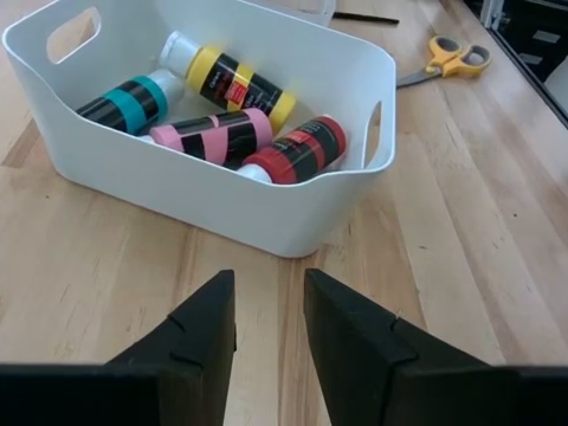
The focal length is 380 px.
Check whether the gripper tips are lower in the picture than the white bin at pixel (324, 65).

yes

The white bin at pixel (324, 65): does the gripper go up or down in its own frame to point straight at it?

up

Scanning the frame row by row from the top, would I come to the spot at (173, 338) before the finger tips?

no

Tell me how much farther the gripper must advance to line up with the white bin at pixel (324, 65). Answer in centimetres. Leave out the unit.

18.5

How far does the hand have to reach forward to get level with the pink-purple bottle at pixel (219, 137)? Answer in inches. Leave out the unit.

5.3

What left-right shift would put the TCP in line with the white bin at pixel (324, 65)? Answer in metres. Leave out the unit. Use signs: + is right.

0.049

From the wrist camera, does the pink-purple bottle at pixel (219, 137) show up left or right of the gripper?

left

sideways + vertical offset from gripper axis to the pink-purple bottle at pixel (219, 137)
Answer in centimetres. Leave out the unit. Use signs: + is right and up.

[-2.1, 2.1]

